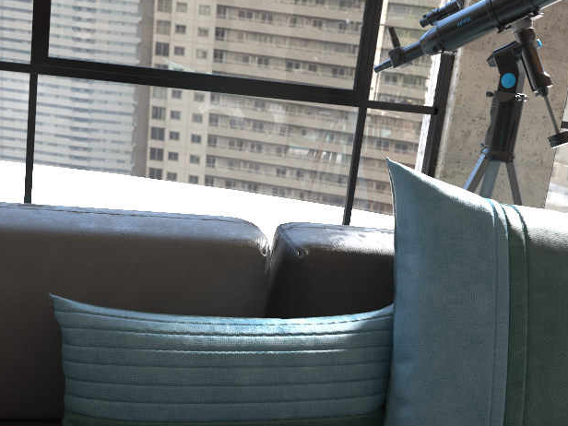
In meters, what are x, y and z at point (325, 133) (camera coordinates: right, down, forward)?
(0.15, -0.29, 2.98)

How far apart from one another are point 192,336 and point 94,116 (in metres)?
1.73

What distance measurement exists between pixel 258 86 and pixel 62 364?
1.77 m

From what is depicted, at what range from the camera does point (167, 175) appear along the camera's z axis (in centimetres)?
287

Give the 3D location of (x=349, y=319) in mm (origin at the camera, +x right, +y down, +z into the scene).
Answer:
(104, 169, 1290)

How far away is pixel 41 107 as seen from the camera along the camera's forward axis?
107 inches

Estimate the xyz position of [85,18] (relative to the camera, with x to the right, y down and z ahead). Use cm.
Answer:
(-65, -63, 268)

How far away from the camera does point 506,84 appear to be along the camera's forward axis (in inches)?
92.9

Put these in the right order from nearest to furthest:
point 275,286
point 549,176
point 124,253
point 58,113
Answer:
1. point 124,253
2. point 275,286
3. point 58,113
4. point 549,176

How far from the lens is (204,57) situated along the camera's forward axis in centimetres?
281

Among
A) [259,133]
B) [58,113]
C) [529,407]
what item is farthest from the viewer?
[259,133]

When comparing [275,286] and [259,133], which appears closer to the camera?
[275,286]

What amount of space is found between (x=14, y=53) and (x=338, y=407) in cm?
190

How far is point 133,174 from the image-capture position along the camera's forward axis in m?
2.84

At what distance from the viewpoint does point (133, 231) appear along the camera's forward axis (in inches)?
51.2

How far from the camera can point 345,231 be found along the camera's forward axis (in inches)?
57.9

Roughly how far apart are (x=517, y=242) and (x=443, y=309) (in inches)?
6.2

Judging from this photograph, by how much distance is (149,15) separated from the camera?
2.73 meters

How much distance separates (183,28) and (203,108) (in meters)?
0.28

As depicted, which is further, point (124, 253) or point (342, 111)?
point (342, 111)

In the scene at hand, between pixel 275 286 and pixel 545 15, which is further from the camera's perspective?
pixel 545 15

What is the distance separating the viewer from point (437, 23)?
246 centimetres

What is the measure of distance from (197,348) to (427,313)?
347 millimetres
